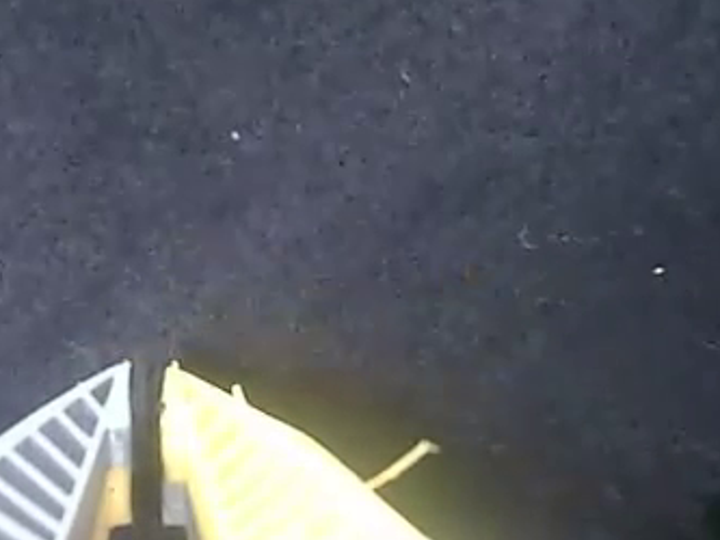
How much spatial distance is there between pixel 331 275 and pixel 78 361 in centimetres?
3.3

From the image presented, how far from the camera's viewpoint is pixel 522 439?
12.2 centimetres

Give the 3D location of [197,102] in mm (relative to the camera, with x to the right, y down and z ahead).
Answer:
(-20, -20, 118)

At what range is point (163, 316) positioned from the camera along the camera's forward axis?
0.120 m

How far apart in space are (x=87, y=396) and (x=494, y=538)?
0.053 m

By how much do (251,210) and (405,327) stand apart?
2.3 cm

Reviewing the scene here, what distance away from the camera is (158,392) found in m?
0.121

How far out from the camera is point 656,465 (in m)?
0.124

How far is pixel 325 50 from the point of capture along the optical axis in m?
0.119

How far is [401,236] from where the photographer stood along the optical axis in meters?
0.119

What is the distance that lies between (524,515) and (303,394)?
0.031 meters

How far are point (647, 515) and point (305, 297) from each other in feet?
0.161

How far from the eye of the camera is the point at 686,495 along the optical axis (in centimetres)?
12.5

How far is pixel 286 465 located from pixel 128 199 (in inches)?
1.56

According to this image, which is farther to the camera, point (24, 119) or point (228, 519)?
point (24, 119)

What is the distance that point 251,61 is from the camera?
118 mm

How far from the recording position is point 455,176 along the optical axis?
119mm

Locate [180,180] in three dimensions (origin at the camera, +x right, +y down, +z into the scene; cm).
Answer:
(-2.2, -1.1, 11.9)

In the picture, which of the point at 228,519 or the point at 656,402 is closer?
the point at 228,519

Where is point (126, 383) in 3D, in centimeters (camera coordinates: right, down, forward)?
(-2.8, 1.3, 11.4)
